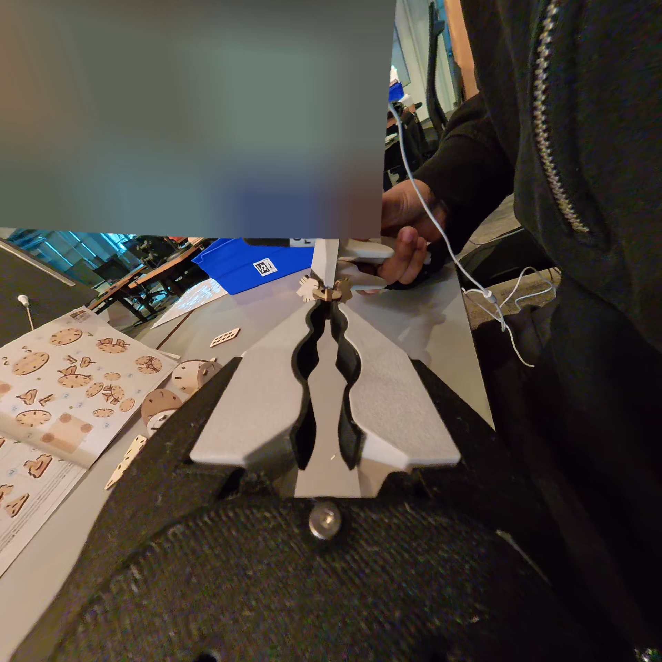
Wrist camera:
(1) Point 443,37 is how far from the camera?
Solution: 291.2 centimetres.
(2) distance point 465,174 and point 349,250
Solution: 17.5 centimetres.
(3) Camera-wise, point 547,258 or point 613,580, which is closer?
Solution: Point 613,580.
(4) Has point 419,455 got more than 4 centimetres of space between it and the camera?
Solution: Yes.
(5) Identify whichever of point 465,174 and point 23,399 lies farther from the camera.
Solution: Point 23,399.
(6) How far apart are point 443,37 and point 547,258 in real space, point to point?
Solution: 407.3 centimetres.
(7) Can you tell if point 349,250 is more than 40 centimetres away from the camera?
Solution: No.
